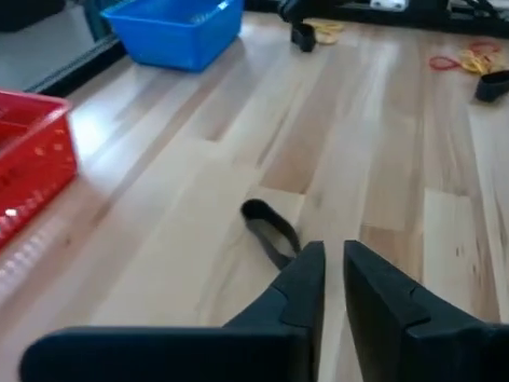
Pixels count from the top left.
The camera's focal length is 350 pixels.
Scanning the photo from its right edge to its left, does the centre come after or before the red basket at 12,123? before
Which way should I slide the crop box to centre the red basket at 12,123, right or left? left
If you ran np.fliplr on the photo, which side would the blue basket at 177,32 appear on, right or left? right
